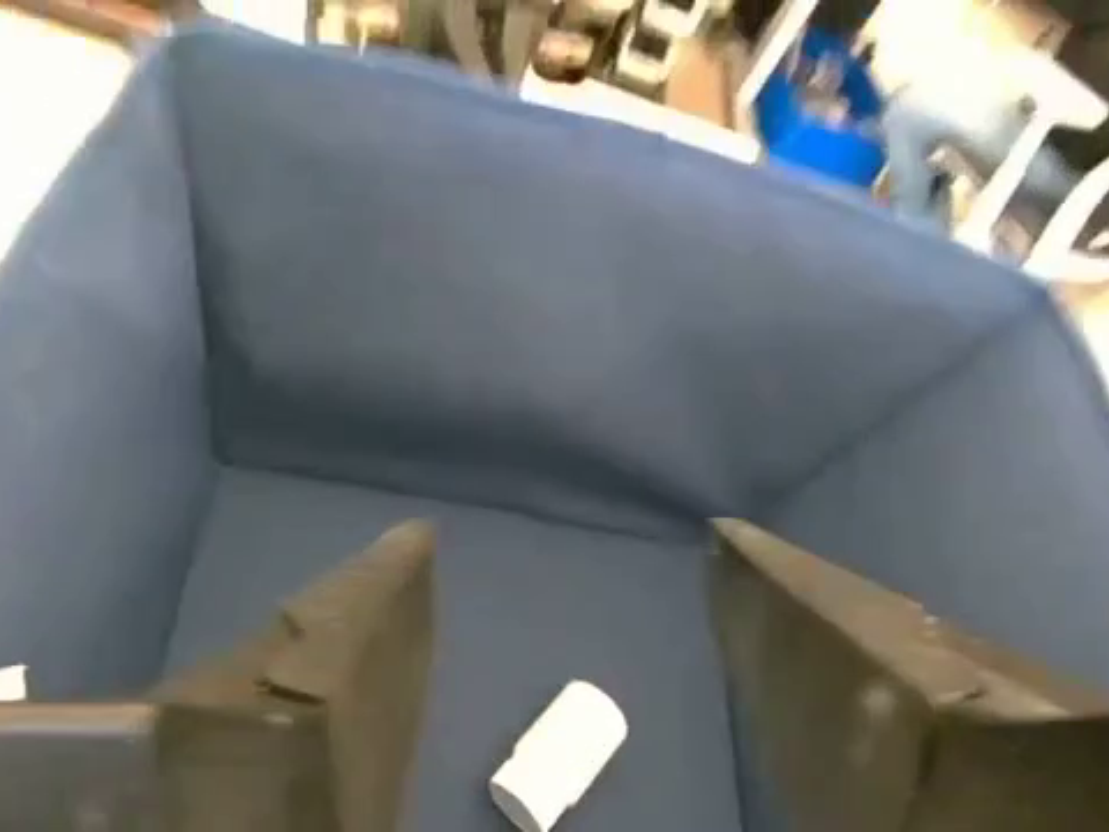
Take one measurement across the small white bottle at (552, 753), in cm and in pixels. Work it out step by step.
Actual size ≈ 4.2 cm
Edge pixels: (525, 730), (591, 785)
Apparent size = sqrt((591 - 525)^2 + (785 - 730)^2) = 86 px
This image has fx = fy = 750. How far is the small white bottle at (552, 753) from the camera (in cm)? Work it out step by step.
Depth = focal length * actual size / apparent size = 750 * 4.2 / 86 = 36.6 cm
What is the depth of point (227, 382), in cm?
39.0
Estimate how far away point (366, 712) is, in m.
0.07
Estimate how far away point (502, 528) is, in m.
0.48
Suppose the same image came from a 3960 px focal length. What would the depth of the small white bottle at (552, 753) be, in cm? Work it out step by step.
Depth = focal length * actual size / apparent size = 3960 * 4.2 / 86 = 193.4 cm
